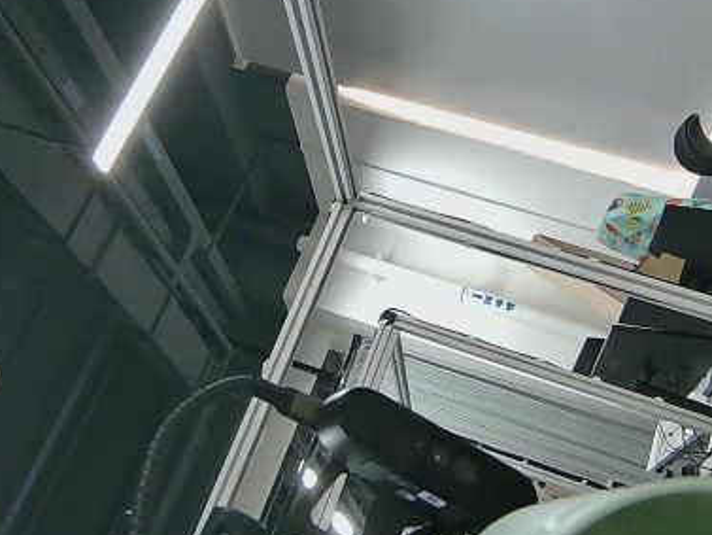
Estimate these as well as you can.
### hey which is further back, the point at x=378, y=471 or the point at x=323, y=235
That's the point at x=323, y=235.

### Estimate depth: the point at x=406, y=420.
Somewhere near 0.36 m.

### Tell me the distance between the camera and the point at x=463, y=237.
About 1.47 m from the camera.

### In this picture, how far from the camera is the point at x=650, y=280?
Approximately 1.38 m.

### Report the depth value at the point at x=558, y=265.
Close to 1.44 m.

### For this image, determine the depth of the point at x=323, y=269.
The depth is 1.43 m.

